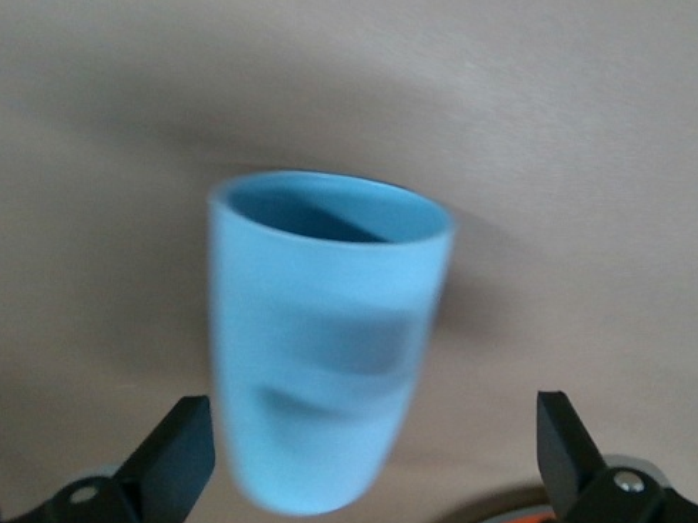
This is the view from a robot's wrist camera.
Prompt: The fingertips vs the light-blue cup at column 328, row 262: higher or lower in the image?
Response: lower

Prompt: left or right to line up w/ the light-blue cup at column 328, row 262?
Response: left

